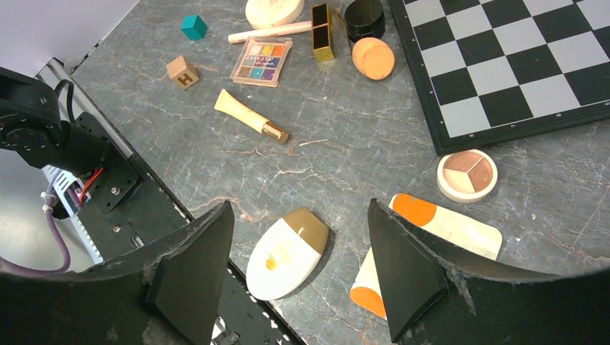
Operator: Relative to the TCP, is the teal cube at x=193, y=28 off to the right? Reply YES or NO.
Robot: NO
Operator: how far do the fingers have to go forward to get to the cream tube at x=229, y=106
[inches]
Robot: Approx. 9.5 in
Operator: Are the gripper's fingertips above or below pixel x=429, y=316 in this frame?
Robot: Above
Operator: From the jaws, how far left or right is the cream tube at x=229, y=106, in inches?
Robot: Left by 3.7 in
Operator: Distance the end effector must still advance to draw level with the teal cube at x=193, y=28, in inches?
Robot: Approx. 15.1 in
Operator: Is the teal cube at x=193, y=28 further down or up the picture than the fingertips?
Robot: Up
